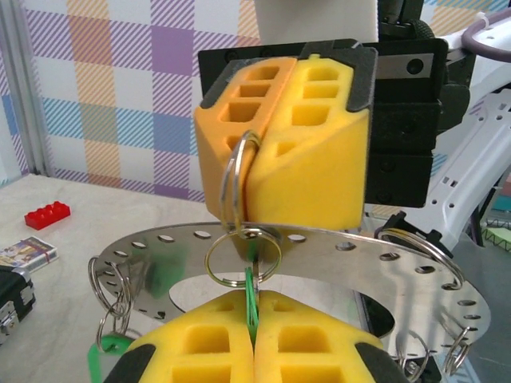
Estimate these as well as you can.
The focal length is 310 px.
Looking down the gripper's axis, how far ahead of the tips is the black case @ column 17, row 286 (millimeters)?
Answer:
Projected onto the approach axis, the distance from the fingertips to the black case @ column 17, row 286 comes to 202 mm.
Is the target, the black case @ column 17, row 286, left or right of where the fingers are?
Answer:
Compared with the jaws, the black case @ column 17, row 286 is off to the left.
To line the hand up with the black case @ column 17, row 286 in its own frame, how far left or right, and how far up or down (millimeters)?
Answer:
To line the gripper up with the black case @ column 17, row 286 in its own frame, it should move 265 mm left and 178 mm down.
